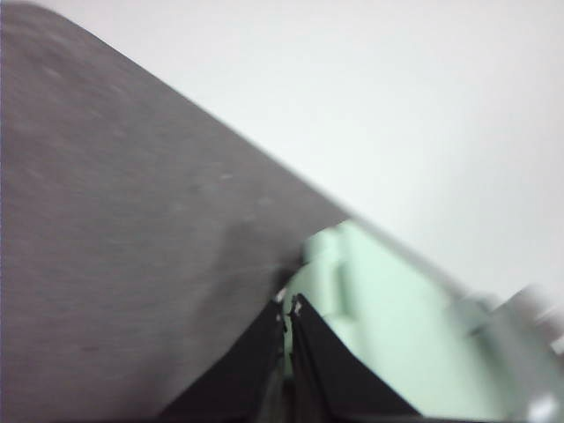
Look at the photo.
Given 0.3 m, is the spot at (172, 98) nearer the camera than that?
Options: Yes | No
No
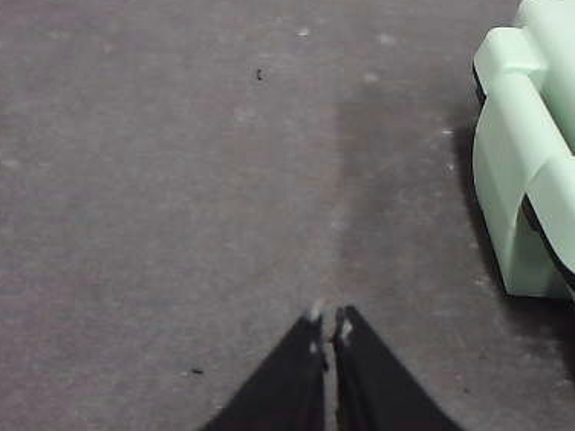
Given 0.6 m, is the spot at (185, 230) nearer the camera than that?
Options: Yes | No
Yes
